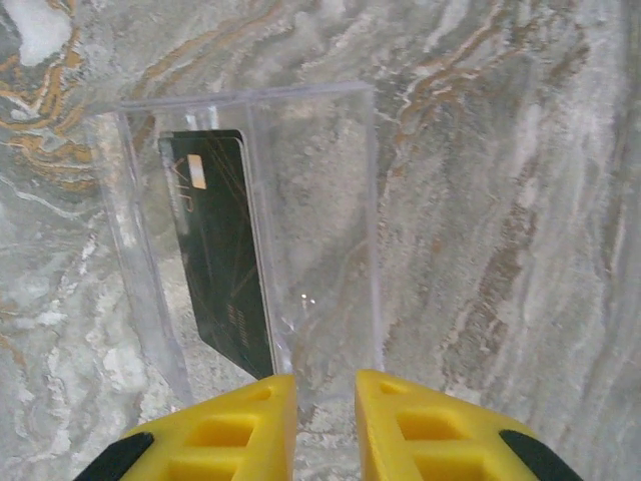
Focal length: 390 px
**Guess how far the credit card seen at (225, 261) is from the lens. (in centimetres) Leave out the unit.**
13.2

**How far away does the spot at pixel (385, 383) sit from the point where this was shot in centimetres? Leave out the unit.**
8.2

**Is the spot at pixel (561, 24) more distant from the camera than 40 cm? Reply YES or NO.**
NO

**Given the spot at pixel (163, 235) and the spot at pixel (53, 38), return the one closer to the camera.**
spot at pixel (53, 38)

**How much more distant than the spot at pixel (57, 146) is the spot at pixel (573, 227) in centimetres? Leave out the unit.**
10.2

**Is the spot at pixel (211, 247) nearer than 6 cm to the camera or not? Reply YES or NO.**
NO

